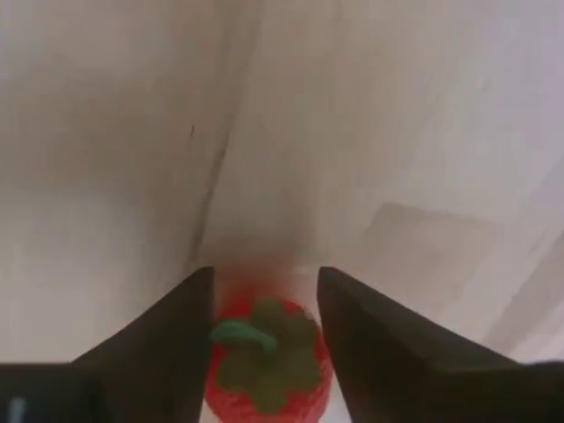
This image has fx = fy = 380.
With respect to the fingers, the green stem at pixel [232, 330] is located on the left.
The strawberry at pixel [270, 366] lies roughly 1.0 inches from the fingertips.
